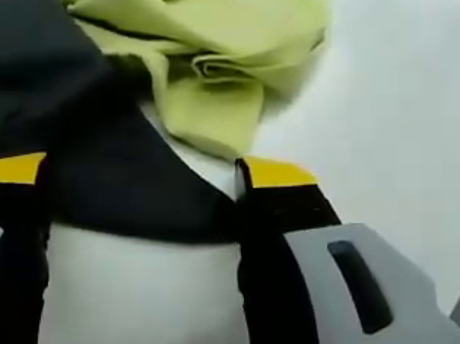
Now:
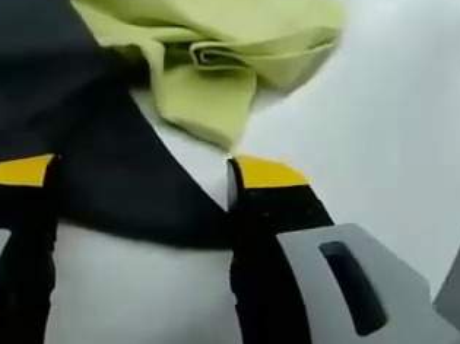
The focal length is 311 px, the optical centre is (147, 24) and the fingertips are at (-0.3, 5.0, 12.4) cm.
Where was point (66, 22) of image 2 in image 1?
[64, 34]
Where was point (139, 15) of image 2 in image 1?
[137, 26]
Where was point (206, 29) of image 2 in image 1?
[202, 40]
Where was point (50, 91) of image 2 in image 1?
[49, 104]
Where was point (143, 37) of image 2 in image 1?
[145, 48]
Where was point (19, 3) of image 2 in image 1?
[17, 17]
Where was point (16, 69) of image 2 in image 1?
[14, 82]
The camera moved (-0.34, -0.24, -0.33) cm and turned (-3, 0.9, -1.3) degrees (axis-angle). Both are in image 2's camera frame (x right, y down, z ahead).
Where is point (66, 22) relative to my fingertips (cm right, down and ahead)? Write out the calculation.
Match in image 1: (64, 34)
Lens distortion: small
Corrected for the turn = (64, 34) rotated by (3, -0.9, 1.3) degrees = (59, 16)
Parallax in x = 59 − 66 = -7 px, too small to triangulate
Depth by eye ≈ 15.6 cm
Right of the camera = (x − centre x) × depth ÷ focal length = (66 − 147) × 15.6 ÷ 311 = -4.1 cm
Down from the camera = (y − centre y) × depth ÷ focal length = (22 − 24) × 15.6 ÷ 311 = -0.1 cm
Offset = (right, down, depth) − fingertips = (-4.1, -0.1, 15.6) − (-0.3, 5.0, 12.4) = (-3.8, -5.1, 3.2) cm
Between the fingers? no
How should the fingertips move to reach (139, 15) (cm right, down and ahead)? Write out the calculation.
Match in image 1: (137, 26)
Lens distortion: small
Corrected for the turn = (137, 26) rotated by (3, -0.9, 1.3) degrees = (132, 9)
Parallax in x = 132 − 139 = -7 px, too small to triangulate
Depth by eye ≈ 17.0 cm
Right of the camera = (x − centre x) × depth ÷ focal length = (139 − 147) × 17.0 ÷ 311 = -0.4 cm
Down from the camera = (y − centre y) × depth ÷ focal length = (15 − 24) × 17.0 ÷ 311 = -0.5 cm
Offset = (right, down, depth) − fingertips = (-0.4, -0.5, 17.0) − (-0.3, 5.0, 12.4) = (-0.1, -5.5, 4.6) cm
Between the fingers? no
